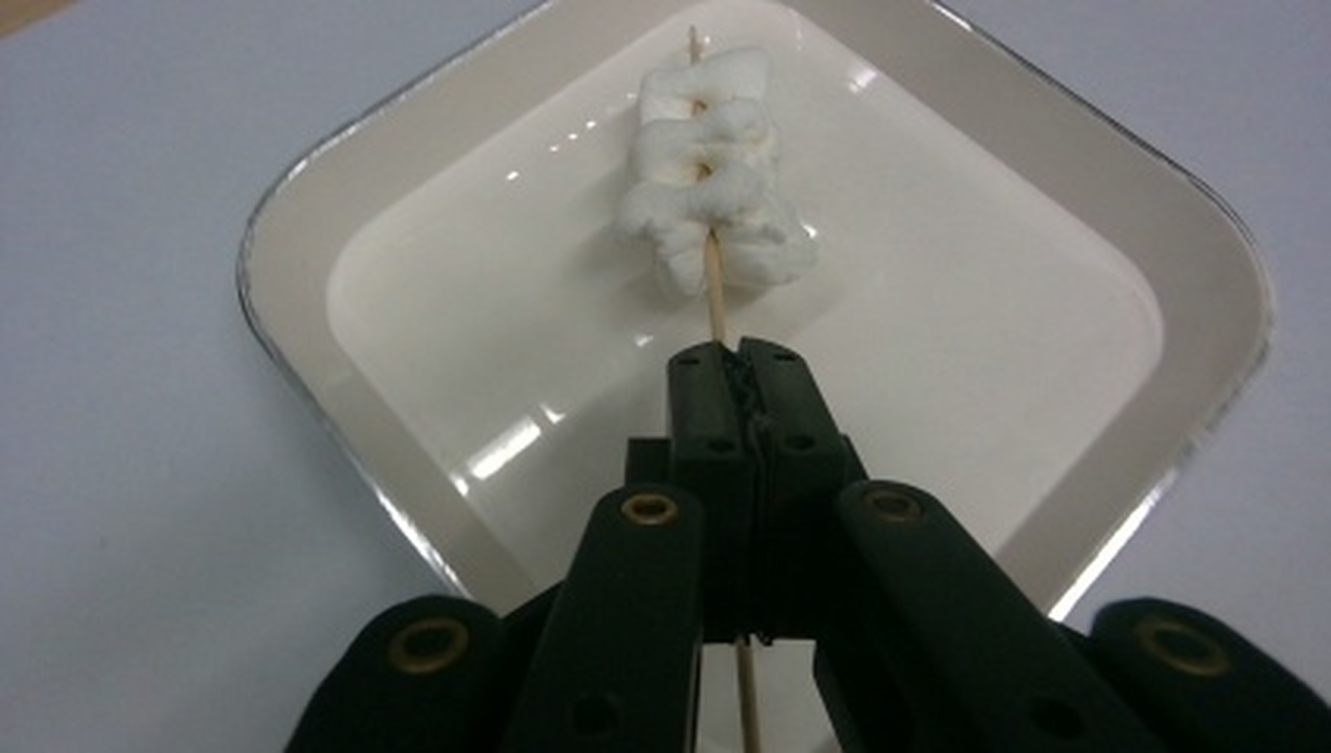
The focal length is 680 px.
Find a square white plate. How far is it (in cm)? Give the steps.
Pixel: (284, 315)
Edge pixels: (246, 305), (1269, 305)
Size in the image = 1269 - 246 = 1023 px
Physical size: about 18.4 cm
Distance from the camera = focal length * physical size / size in the image = 680 * 18.4 / 1023 = 12.2 cm
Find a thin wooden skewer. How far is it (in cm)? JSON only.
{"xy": [717, 296], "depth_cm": 13.2}
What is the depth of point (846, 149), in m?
0.156
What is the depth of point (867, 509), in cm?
7.3
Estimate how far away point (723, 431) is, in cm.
8.4
